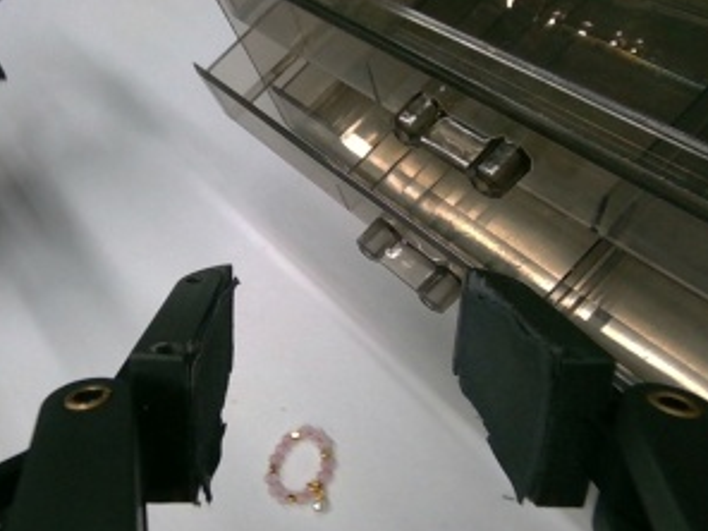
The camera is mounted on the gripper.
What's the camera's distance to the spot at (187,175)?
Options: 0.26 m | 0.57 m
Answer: 0.26 m
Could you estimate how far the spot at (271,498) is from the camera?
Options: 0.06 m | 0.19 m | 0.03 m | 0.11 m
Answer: 0.19 m
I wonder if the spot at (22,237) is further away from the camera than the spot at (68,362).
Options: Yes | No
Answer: Yes
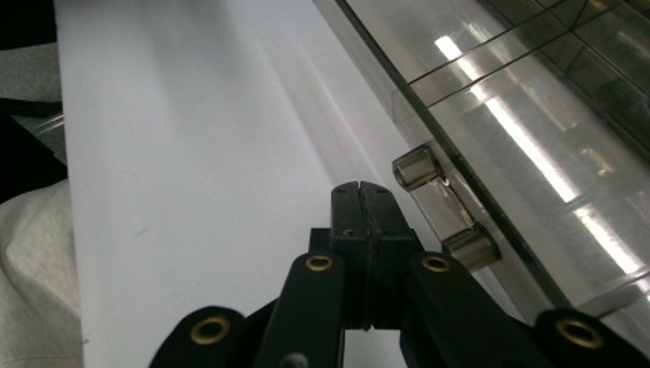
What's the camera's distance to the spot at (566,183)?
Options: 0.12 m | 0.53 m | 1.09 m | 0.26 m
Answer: 0.12 m
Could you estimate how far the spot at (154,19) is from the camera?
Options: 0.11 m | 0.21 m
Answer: 0.21 m
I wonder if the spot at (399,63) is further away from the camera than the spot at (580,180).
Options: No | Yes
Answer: Yes
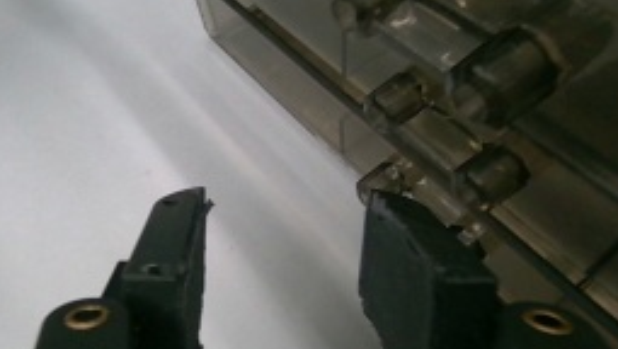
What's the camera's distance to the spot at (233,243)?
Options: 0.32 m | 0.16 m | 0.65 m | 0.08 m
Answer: 0.16 m
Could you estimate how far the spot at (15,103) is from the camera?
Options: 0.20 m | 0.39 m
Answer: 0.20 m
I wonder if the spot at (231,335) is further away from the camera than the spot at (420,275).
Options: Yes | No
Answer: Yes
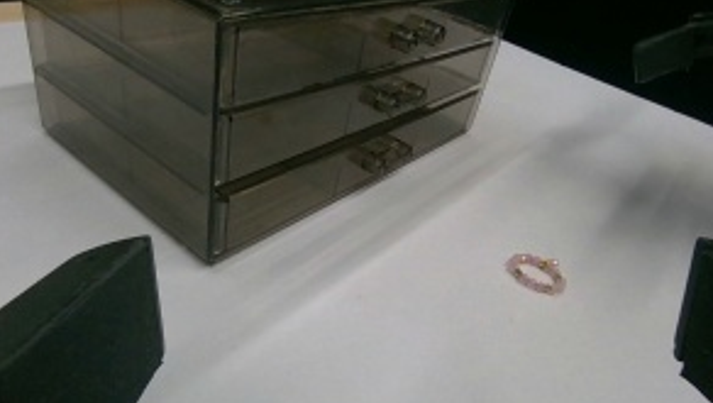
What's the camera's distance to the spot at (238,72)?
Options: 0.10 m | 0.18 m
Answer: 0.18 m
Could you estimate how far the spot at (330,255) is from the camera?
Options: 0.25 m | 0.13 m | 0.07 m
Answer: 0.25 m
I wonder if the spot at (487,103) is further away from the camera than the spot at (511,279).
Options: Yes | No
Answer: Yes
